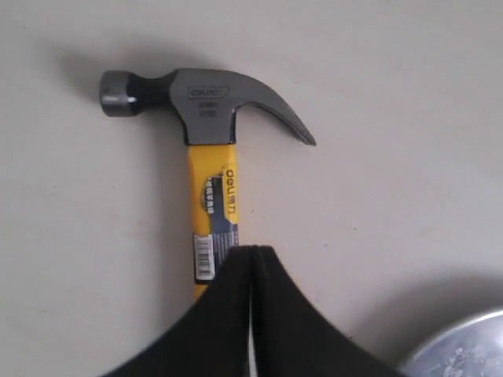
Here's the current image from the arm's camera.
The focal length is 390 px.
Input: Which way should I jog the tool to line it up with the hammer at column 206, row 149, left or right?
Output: Easy: left.
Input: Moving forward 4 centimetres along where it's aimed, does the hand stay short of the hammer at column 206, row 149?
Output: Yes.
